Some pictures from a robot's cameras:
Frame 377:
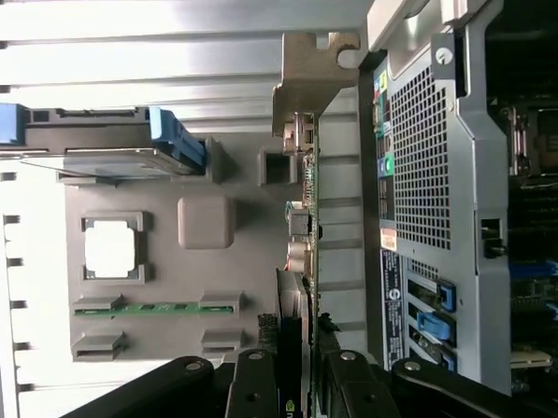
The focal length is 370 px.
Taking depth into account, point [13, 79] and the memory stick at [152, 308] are 25.0 centimeters apart.
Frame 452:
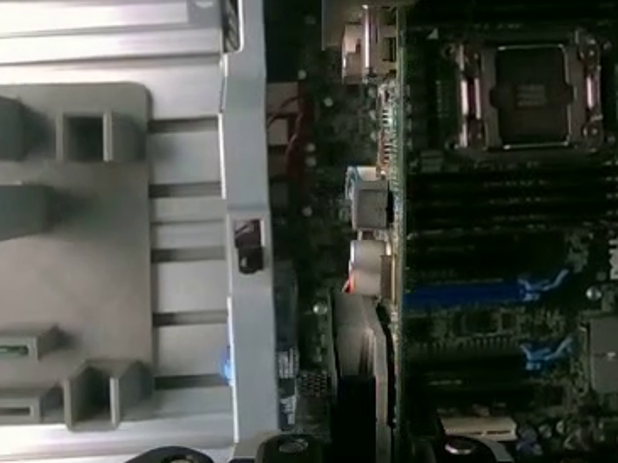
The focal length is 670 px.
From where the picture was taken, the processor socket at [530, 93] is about 38.6 centimeters away.
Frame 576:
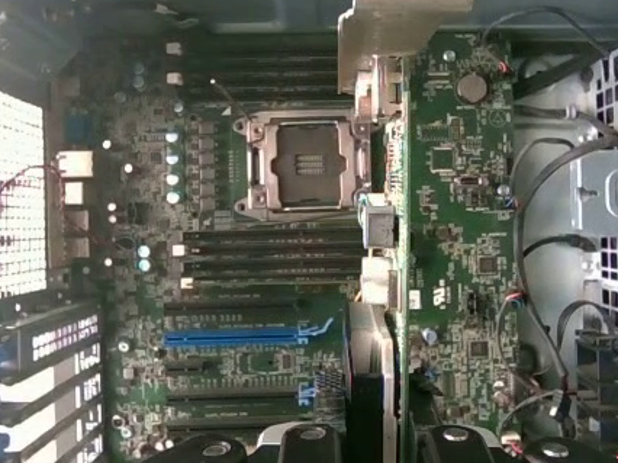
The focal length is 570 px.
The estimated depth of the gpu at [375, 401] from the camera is 12.6 centimeters.
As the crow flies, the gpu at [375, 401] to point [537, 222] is 31.1 centimeters.
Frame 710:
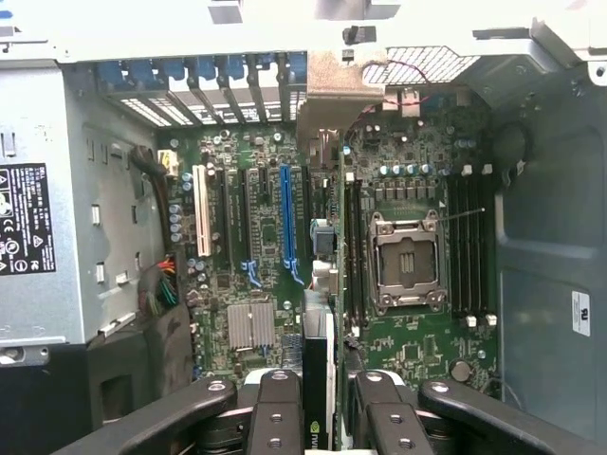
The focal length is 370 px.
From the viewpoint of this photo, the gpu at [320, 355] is 12.3 centimeters away.
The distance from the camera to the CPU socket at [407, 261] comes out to 37.0 centimeters.
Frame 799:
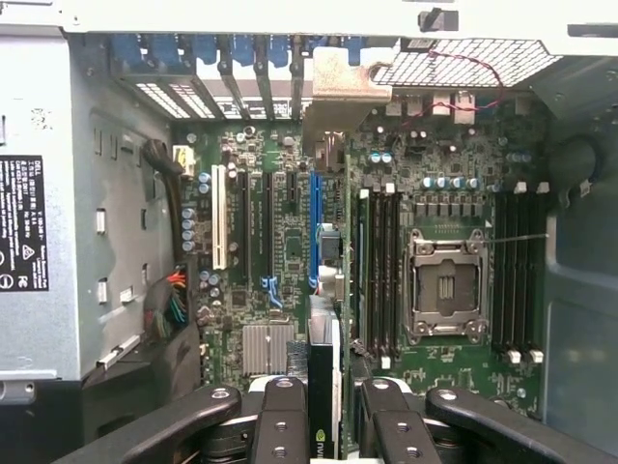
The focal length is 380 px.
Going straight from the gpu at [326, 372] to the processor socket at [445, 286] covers 24.4 centimeters.
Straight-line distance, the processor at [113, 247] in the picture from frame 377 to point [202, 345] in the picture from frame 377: 11.6 centimeters.
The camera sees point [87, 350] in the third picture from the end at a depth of 37.3 centimeters.
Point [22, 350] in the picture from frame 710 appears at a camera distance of 21.9 centimeters.
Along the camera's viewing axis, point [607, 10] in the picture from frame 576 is 34.8 centimeters out.
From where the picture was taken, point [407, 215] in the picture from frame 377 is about 27.1 centimeters away.
